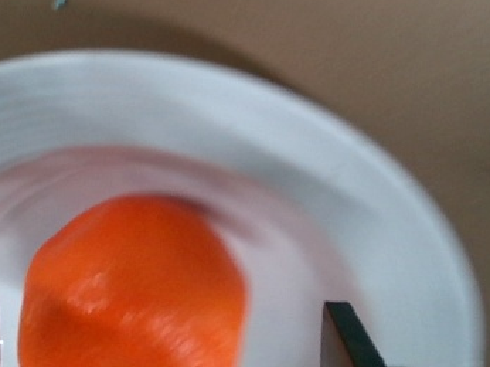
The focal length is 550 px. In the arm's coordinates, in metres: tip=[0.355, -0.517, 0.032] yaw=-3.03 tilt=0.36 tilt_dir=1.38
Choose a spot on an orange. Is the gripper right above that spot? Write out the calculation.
Orange: pixel (136, 316)
Where the gripper would land: (161, 331)
Gap right in the picture ~ -0.003 m
Gap up in the picture ~ 0.018 m
Picture right, in the arm's axes = (cos(yaw), sin(yaw)) = (cos(-3.03), sin(-3.03)) = (-0.994, -0.111)
Picture up, in the arm's axes = (-sin(yaw), cos(yaw)) = (0.111, -0.994)
Move = gap right * picture right + gap up * picture up = -0.003 * (-0.994, -0.111) + 0.018 * (0.111, -0.994) = (0.005, -0.018) m
New position = tip + move = (0.355, -0.517) + (0.005, -0.018) = (0.360, -0.535) m
Distance to move = sqrt(0.005**2 + (-0.018)**2) = 0.019 m
Lined up (within 0.02 m)? 0.019 < 0.02, so yes
